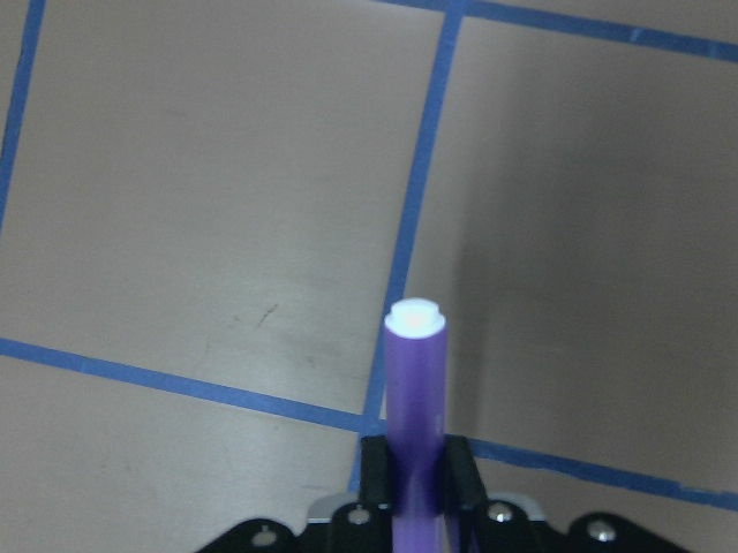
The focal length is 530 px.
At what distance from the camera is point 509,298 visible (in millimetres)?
299

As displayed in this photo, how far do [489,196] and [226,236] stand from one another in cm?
15.1

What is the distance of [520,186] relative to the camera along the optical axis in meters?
0.30

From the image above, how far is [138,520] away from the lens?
1.026 ft

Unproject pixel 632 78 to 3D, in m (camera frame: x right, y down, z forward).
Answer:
(0.143, -0.110, 0.293)

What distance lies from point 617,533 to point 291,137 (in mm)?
256

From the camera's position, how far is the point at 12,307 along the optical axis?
315 millimetres

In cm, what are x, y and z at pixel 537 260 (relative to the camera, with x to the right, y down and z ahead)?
(9.2, -1.0, 29.8)

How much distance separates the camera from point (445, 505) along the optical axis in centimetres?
11.8

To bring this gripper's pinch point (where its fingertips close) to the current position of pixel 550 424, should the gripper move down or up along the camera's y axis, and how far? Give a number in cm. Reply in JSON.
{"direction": "down", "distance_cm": 2.4}

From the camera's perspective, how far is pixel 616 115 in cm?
29.4

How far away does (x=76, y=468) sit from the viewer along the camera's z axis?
31.4 centimetres

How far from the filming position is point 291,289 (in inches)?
12.04

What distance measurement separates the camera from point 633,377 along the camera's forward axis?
0.30m

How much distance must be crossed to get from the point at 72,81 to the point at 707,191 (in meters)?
0.36

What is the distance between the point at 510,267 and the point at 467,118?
3.43 inches

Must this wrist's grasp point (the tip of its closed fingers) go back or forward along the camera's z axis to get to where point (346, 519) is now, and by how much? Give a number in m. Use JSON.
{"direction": "back", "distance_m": 0.044}

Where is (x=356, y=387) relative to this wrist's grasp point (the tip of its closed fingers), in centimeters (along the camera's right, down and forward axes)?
(-2.1, 0.5, 14.5)

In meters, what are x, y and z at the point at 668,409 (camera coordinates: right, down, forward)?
(0.164, 0.073, 0.296)

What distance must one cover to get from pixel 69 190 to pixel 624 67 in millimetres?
322

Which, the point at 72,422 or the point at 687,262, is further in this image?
the point at 72,422

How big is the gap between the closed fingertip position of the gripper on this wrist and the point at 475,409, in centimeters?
14.9

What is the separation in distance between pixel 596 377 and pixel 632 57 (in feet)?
0.58
